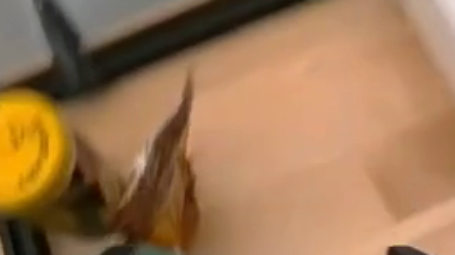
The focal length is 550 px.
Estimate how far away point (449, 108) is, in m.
0.31
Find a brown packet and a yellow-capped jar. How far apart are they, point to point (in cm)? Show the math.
Brown packet: pixel (155, 215), depth ≈ 22.6 cm
Yellow-capped jar: pixel (32, 171), depth ≈ 22.2 cm
Offset in the image plane ≈ 5.3 cm
Depth offset = 22.6 - 22.2 = 0.4 cm
Distance = √(offset in the image plane² + depth offset²) = √(5.3² + 0.4²) = 5.3 cm
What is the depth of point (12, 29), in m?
1.38
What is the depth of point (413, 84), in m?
0.32
